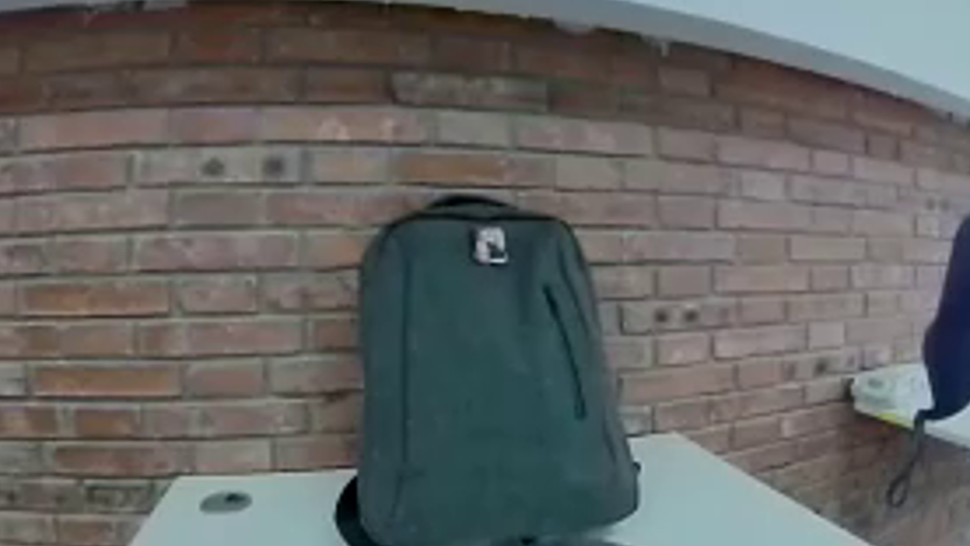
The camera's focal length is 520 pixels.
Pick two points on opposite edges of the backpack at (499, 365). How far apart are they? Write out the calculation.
Physical size: about 26.2 cm
Edges: (364, 380), (605, 355)
Size in pixels = sqrt((605 - 364)^2 + (380 - 355)^2) = 242 px
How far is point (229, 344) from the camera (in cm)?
67.3
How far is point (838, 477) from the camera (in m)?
1.007
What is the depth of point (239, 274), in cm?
67.2
